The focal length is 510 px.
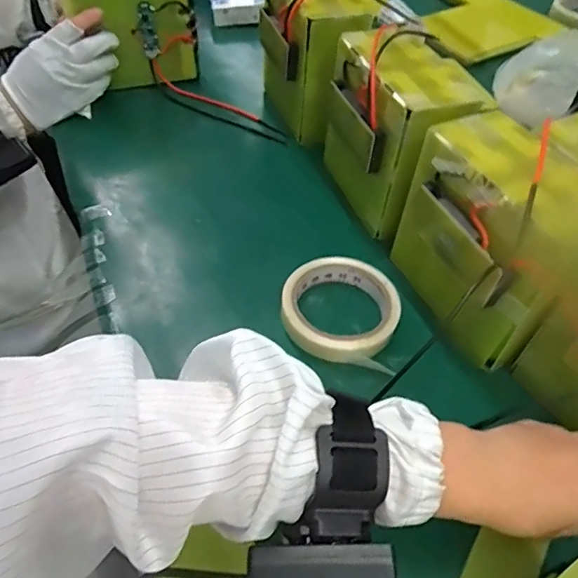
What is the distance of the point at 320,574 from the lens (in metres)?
0.235

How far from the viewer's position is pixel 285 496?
224mm

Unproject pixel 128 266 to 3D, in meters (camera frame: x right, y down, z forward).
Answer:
(-0.151, -0.021, 0.475)

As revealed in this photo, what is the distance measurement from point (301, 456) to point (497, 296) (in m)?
0.209

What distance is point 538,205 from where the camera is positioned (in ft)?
1.070

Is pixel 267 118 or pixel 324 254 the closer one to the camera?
pixel 324 254

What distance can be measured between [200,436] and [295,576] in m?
0.088

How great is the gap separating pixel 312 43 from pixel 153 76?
0.834ft

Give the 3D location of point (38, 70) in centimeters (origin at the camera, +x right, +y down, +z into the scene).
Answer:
(-28.1, -24.6, 57.0)

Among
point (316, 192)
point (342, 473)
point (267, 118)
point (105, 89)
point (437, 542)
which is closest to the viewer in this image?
point (342, 473)

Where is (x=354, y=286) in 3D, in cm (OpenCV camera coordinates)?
(6.0, -0.2, 46.2)

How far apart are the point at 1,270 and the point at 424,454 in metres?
0.651

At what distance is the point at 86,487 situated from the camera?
0.647 ft

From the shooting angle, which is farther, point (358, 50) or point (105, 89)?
point (105, 89)

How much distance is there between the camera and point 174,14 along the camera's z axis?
2.047 ft

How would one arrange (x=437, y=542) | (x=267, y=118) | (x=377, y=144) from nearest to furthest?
(x=437, y=542)
(x=377, y=144)
(x=267, y=118)

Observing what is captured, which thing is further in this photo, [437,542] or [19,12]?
[19,12]

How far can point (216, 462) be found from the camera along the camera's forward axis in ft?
0.669

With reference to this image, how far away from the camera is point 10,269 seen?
2.295 ft

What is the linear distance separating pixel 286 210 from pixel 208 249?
0.095 metres

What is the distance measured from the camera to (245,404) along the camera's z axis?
0.723 feet

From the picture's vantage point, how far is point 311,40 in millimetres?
521

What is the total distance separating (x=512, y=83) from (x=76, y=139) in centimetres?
56.6
